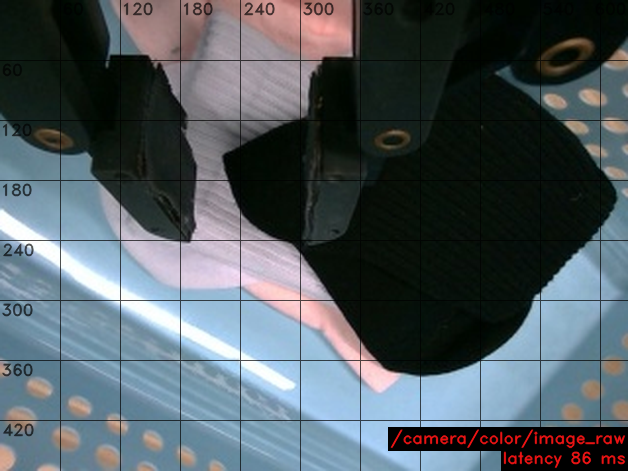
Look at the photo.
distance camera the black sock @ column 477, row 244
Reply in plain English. By my estimate, the black sock @ column 477, row 244 is 0.158m from the camera.
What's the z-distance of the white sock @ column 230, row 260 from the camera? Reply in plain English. In camera coordinates, the white sock @ column 230, row 260 has a depth of 0.146m.
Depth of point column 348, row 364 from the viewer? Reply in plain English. Looking through the camera, point column 348, row 364 is about 0.190m away.
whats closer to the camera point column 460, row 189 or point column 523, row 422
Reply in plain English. Checking point column 460, row 189 against point column 523, row 422, the one with less depth is point column 460, row 189.
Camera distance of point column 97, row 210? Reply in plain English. Point column 97, row 210 sits 0.151m from the camera.
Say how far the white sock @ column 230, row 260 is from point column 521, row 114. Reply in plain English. As the crow flies, the white sock @ column 230, row 260 to point column 521, row 114 is 0.107m.
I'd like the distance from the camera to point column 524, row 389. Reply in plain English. From where the picture was taken, point column 524, row 389 is about 0.229m away.
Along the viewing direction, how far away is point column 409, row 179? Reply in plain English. The depth of point column 409, row 179 is 0.141m.
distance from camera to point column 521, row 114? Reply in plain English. Point column 521, row 114 appears at a camera distance of 0.142m.
